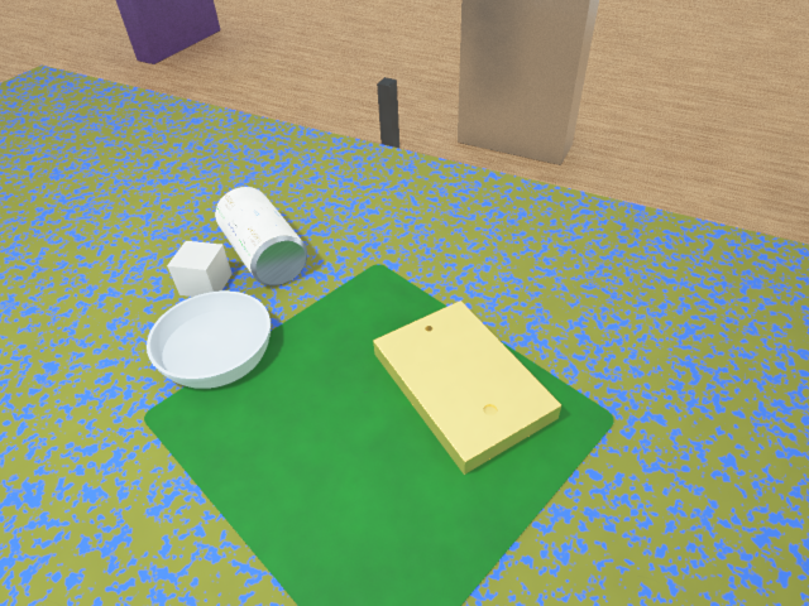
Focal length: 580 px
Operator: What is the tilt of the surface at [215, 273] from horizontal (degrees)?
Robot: 90
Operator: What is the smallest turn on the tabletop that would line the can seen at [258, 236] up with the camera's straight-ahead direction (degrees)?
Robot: 30
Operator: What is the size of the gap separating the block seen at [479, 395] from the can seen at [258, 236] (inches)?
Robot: 5.8
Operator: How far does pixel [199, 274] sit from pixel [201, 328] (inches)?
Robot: 2.4
